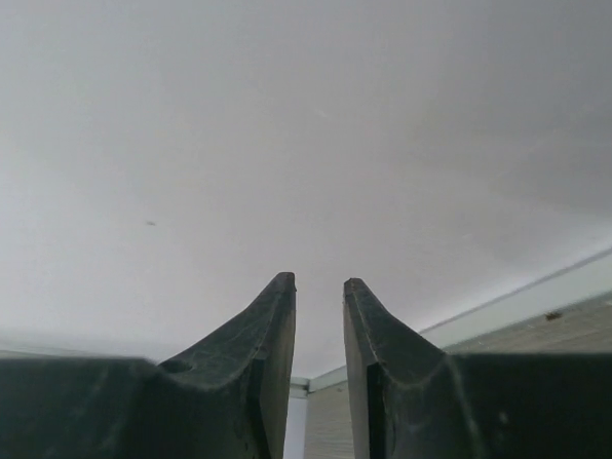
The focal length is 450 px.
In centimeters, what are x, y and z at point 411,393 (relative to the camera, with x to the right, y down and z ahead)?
(1.0, 1.6, 4.2)

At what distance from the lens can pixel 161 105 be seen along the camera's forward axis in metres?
0.17

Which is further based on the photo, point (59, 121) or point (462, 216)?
point (462, 216)

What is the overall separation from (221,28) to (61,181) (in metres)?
0.14

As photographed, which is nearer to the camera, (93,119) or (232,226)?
(93,119)

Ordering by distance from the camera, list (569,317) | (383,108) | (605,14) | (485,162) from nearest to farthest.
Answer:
(605,14)
(383,108)
(485,162)
(569,317)

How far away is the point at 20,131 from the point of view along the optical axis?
19.5cm

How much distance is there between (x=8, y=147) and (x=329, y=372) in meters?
0.48

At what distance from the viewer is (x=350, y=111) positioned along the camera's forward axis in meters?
0.16

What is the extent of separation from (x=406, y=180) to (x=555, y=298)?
13.3 centimetres

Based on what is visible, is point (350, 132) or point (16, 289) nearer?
point (350, 132)

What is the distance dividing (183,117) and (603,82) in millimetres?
146

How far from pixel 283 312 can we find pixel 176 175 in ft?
0.41

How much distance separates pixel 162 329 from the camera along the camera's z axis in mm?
506

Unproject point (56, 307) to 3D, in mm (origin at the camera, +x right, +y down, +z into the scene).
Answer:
(-256, 81, 466)

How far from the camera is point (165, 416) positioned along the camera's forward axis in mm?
41

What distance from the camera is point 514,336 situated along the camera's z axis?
276 mm

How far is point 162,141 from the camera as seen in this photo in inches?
7.43

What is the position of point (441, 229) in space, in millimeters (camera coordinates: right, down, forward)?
(71, 0, 231)

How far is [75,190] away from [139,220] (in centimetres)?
3.7

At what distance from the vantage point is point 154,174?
213 millimetres

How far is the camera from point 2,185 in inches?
9.47

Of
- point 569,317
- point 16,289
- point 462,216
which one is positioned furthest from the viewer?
point 16,289
